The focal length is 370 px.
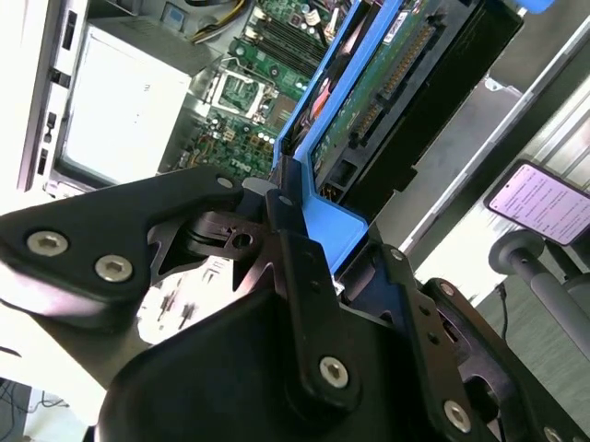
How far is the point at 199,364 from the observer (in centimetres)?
6.2

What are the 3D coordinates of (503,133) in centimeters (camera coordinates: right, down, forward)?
(16.9, -6.8, 29.1)

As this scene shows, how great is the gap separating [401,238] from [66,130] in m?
0.328

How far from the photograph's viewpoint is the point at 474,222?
53.0 centimetres

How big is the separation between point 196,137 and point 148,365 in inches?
16.47

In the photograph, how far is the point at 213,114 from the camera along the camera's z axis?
0.432 meters

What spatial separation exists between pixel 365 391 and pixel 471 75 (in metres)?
0.102

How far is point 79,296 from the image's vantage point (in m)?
0.061

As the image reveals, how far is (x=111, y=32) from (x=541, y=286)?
22.59 inches

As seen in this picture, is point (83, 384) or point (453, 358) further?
point (453, 358)

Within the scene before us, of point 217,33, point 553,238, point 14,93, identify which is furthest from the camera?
point 553,238

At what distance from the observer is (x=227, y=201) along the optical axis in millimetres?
103

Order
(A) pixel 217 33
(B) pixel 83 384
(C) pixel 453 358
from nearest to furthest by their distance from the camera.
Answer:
1. (B) pixel 83 384
2. (C) pixel 453 358
3. (A) pixel 217 33

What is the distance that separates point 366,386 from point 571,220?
1.921ft

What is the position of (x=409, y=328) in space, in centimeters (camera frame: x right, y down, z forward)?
(2.8, 2.6, 8.7)

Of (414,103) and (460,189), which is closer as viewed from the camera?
(414,103)

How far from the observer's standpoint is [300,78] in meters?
0.412

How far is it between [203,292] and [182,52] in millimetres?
376

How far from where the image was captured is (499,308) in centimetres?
173.5

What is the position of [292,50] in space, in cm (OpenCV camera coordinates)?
(-0.1, -18.4, 39.6)

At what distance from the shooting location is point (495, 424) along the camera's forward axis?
88mm

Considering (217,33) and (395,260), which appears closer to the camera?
(395,260)

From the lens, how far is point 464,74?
0.381 feet
